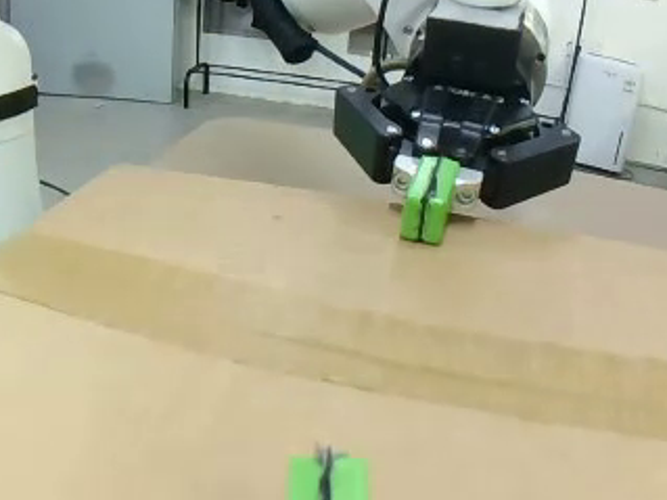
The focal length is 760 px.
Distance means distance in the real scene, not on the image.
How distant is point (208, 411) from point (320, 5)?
1.292 feet

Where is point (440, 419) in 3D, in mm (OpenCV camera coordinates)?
(30, 47, 204)

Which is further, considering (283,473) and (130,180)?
(130,180)

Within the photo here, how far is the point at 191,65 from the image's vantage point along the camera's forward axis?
4087 mm

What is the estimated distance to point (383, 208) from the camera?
0.345 m

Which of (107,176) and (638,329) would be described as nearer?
(638,329)

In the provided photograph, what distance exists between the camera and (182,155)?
677 millimetres

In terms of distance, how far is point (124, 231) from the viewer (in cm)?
29.1

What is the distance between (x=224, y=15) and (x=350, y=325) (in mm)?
4070

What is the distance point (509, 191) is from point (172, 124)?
351.3 cm

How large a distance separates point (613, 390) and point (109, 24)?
3964mm

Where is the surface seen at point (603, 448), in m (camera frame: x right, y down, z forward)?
(0.077, 0.055, 0.198)

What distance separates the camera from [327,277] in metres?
0.274

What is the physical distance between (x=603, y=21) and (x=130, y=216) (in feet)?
12.931

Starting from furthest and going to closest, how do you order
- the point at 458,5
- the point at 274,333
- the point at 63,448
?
1. the point at 458,5
2. the point at 274,333
3. the point at 63,448

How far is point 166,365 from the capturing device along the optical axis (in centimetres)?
21.2

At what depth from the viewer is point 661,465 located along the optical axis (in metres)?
0.192

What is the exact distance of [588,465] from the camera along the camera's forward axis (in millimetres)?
190

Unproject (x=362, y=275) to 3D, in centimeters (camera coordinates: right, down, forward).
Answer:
(1.1, 0.9, 28.0)

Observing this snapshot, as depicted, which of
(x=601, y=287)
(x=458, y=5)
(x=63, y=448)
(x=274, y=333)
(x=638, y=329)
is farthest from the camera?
(x=458, y=5)

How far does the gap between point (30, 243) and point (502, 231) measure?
207 mm

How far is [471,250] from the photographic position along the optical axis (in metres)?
0.313
